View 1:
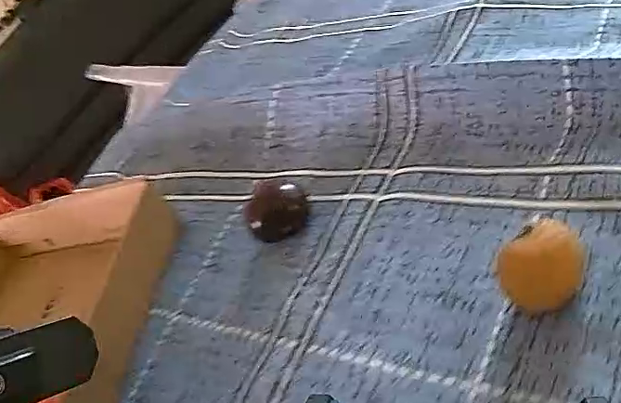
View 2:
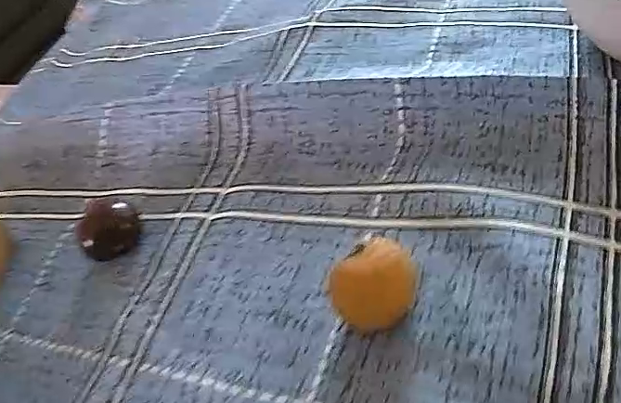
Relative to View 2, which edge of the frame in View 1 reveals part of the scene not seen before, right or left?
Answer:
Left.
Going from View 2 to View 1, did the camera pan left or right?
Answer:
Left.
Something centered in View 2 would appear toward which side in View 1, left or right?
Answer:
Right.
